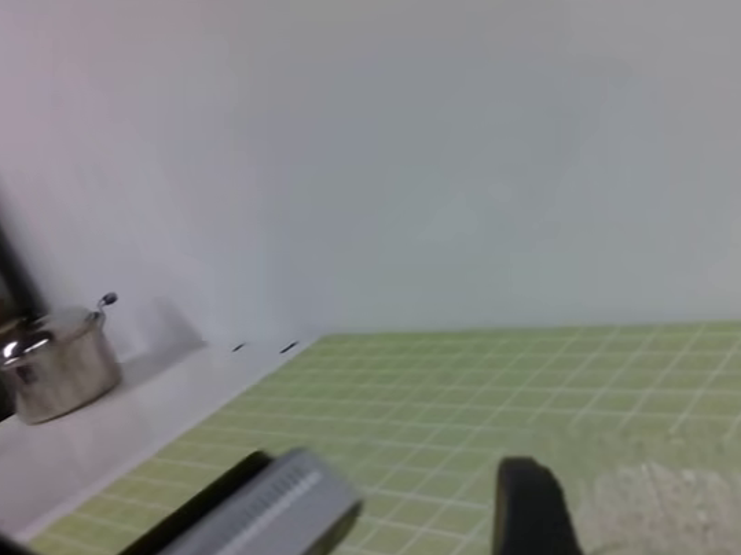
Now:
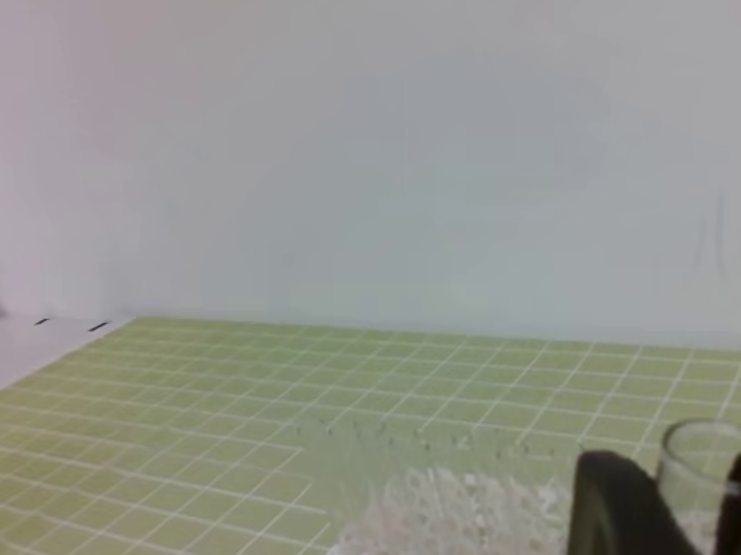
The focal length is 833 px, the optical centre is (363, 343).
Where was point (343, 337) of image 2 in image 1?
[526, 337]
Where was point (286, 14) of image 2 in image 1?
[444, 26]
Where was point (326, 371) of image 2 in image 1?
[513, 373]
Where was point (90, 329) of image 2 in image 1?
[281, 350]
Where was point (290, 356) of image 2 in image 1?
[475, 361]
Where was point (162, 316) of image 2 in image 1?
[346, 333]
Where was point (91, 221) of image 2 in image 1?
[274, 250]
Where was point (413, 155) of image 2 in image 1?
[584, 147]
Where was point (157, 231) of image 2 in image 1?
[335, 252]
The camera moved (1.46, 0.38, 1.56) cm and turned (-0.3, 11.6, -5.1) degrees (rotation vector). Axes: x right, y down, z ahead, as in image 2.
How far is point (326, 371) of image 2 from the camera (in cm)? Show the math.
In image 1: (513, 373)
Lens distortion: small
Corrected for the turn = (513, 373) rotated by (0.3, -11.6, 5.1) degrees = (340, 374)
Shift in x = 340 - 326 = 14 px
Pixels from centre = 340 - 363 = -23 px
Depth = (focal length * move right - pixels from centre * move ahead) / shift = (833 * 1.46 - (-23) * 1.56) / 14 = (1216.18 - (-35.88)) / 14 = 1252.06 / 14 = 89.4 cm
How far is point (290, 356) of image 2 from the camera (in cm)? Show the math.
In image 1: (475, 361)
Lens distortion: small
Corrected for the turn = (475, 361) rotated by (0.3, -11.6, 5.1) degrees = (304, 359)
Shift in x = 304 - 290 = 14 px
Pixels from centre = 304 - 363 = -59 px
Depth = (focal length * move right - pixels from centre * move ahead) / shift = (833 * 1.46 - (-59) * 1.56) / 14 = (1216.18 - (-92.04)) / 14 = 1308.22 / 14 = 93.4 cm
